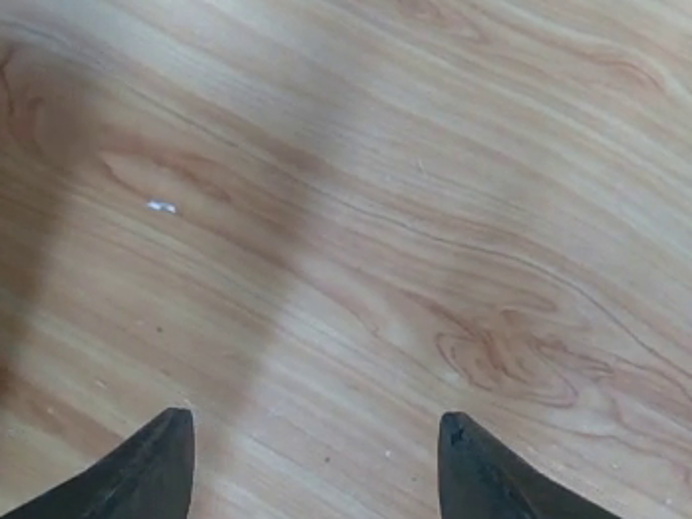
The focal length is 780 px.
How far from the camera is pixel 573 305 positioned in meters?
0.235

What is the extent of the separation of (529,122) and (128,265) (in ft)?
0.445

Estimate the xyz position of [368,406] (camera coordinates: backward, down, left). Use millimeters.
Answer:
(-248, 48, -7)

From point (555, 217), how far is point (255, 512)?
13.8 cm

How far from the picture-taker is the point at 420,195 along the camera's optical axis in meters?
0.239

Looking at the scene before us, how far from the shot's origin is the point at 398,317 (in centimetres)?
24.4

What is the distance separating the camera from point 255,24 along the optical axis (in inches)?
9.54

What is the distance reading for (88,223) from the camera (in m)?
0.258

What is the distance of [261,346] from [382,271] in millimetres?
47

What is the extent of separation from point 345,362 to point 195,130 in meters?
0.088

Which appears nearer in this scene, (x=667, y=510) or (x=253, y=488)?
(x=667, y=510)

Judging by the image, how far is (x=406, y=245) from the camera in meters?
0.241

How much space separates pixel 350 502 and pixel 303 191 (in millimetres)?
103

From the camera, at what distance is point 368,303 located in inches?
9.65

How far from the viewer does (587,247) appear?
23.3cm

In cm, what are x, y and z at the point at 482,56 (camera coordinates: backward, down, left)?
(-23.2, -5.9, -4.0)

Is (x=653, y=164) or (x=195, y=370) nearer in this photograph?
(x=653, y=164)

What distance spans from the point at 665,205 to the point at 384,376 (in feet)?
0.320

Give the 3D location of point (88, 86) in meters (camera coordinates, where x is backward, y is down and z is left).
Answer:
(-0.253, -0.056, 0.084)

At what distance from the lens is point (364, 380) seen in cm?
24.7
